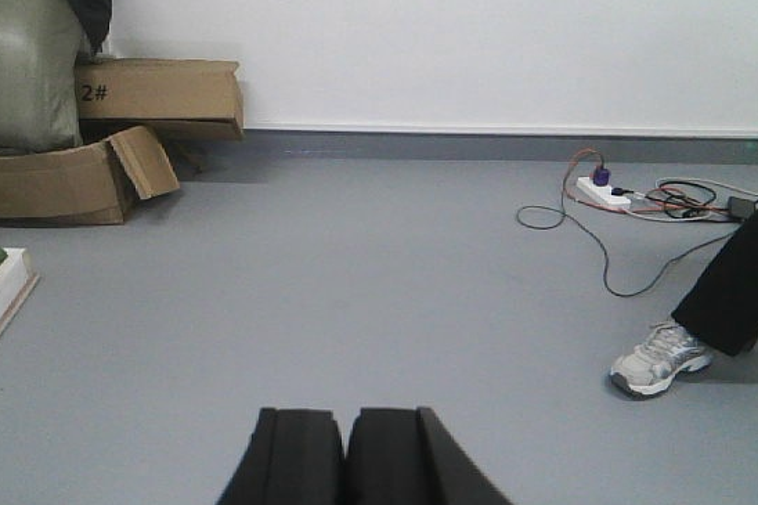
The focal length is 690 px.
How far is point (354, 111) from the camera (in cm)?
249.6
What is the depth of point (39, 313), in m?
1.713
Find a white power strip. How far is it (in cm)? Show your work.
Position in the image: (599, 194)
Endpoints: (577, 181), (628, 206)
Apparent size = √((628 − 577)² + (206 − 181)²) = 57 px
Real size ≈ 19.8 cm
Depth = focal length × real size / apparent size = 690 × 19.8 / 57 = 239.7 cm
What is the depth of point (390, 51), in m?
2.372
